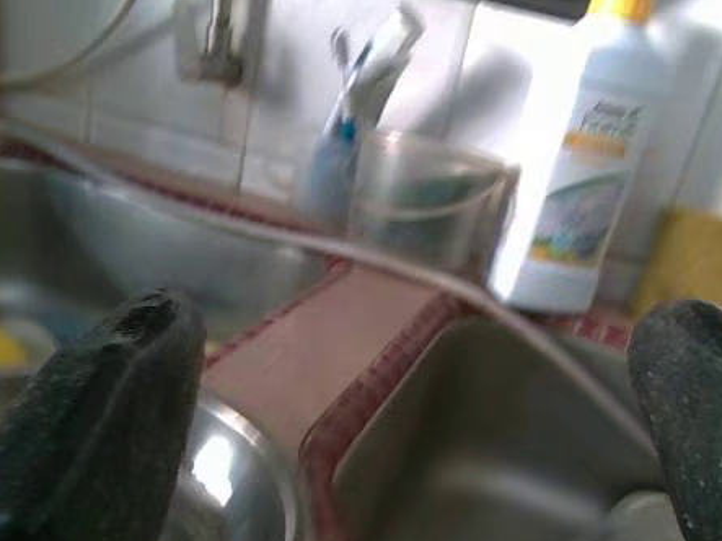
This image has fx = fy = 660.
Please report the distance between the lens and the spot at pixel (372,10).
A) 27.2 centimetres
B) 56.2 centimetres
-> B) 56.2 centimetres
Quick one: depth of the spot at pixel (320,536)?
A) 41.0 centimetres
B) 21.6 centimetres
-> B) 21.6 centimetres
Checking: how far is the spot at pixel (372,10) from the spot at pixel (54,282)?
A) 38.8 centimetres
B) 22.3 centimetres
-> A) 38.8 centimetres
Which lies at the greater depth: the spot at pixel (383,305) or the spot at pixel (339,409)?
A) the spot at pixel (339,409)
B) the spot at pixel (383,305)
-> B) the spot at pixel (383,305)
Estimate the distance between the camera and the spot at pixel (54,282).
A) 63.0 centimetres
B) 137.5 centimetres
-> A) 63.0 centimetres
From the camera, how far is the spot at pixel (644,343)?
A) 9.6 centimetres
B) 13.9 centimetres
-> A) 9.6 centimetres
What distance is there between the spot at pixel (339,409) and the spot at pixel (320,536)?
A) 8.8 centimetres
B) 6.3 centimetres
C) 12.5 centimetres
-> A) 8.8 centimetres
Estimate the distance between the camera and the spot at pixel (165,46).
A) 63.9 centimetres
B) 119.1 centimetres
-> A) 63.9 centimetres
